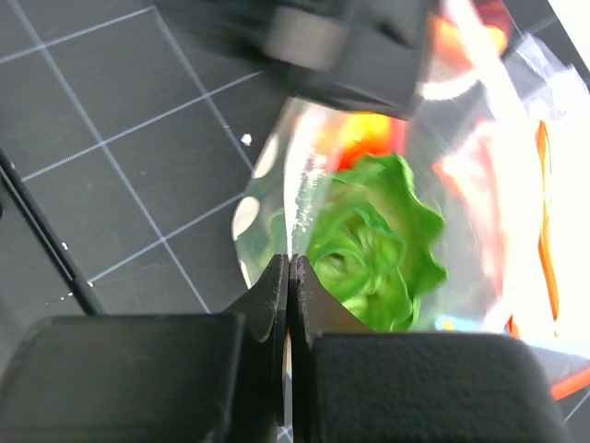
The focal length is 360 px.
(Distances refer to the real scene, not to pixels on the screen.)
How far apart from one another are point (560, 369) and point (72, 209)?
0.554 meters

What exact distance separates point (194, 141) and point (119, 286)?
150 millimetres

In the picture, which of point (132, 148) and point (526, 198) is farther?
point (526, 198)

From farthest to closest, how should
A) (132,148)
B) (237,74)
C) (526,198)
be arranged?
(526,198)
(237,74)
(132,148)

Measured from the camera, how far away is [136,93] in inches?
13.45

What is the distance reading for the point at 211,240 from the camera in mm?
342

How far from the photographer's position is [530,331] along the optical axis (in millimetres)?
413

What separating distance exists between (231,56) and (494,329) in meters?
0.414

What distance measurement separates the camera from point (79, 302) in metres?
0.304

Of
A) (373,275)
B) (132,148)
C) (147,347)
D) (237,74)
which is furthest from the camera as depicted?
(237,74)

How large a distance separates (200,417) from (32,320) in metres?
0.340

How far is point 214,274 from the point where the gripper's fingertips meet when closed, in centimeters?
20.6

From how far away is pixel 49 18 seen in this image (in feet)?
1.080

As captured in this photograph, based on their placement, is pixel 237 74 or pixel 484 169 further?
pixel 484 169

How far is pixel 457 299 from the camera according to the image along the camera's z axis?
0.403 meters

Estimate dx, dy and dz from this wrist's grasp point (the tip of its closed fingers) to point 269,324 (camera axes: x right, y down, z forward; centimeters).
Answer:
(-0.3, 0.5, -7.0)

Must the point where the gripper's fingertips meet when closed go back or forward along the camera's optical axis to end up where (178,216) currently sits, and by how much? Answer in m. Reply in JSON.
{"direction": "forward", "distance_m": 0.187}

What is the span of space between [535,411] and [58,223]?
35.9cm

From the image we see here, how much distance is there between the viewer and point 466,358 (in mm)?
33

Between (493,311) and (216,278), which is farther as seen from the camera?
(493,311)

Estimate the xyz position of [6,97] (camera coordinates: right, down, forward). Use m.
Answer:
(-0.252, -0.108, 0.311)

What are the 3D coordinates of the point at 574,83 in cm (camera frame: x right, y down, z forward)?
(37.7, -18.6, 48.3)

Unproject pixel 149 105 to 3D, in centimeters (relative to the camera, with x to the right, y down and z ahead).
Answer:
(-14.0, -11.0, 34.3)

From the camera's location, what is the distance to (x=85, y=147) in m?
0.323

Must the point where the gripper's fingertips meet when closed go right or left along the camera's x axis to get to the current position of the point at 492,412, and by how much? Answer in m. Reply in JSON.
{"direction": "right", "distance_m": 0.019}

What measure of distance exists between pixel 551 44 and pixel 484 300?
1.252 feet

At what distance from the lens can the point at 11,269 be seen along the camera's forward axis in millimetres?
292
